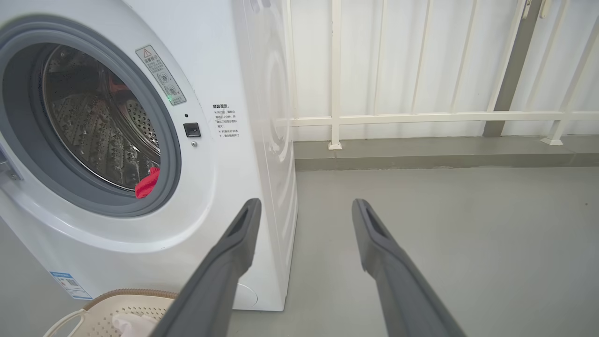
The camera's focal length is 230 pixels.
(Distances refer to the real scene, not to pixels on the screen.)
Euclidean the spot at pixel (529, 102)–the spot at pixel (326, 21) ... 109.4 cm
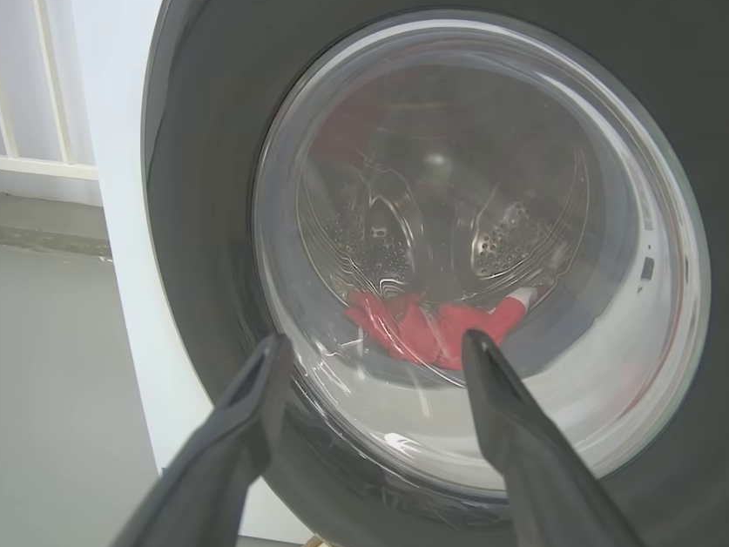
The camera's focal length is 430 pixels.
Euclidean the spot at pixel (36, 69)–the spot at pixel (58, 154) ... 23.7 cm
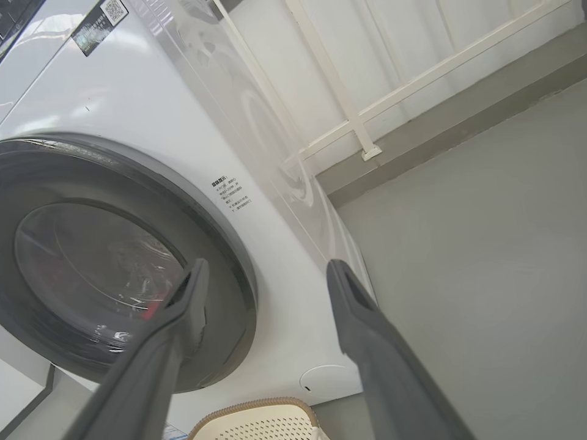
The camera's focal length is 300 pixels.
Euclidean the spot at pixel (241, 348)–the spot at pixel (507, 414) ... 40.9 cm
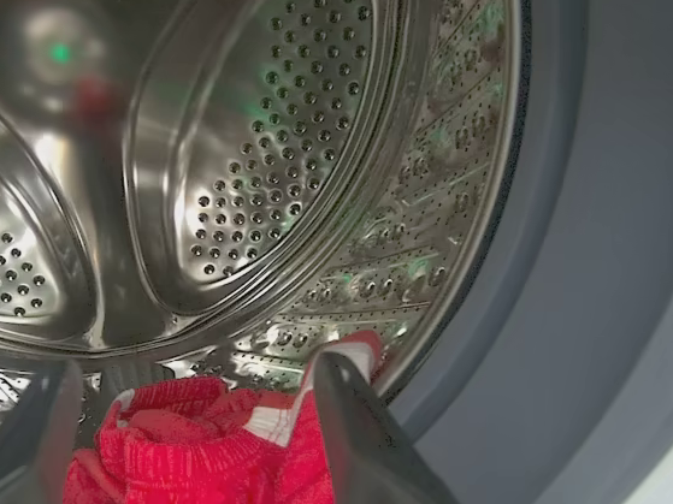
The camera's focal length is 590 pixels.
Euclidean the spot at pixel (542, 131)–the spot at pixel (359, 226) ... 32.5 cm
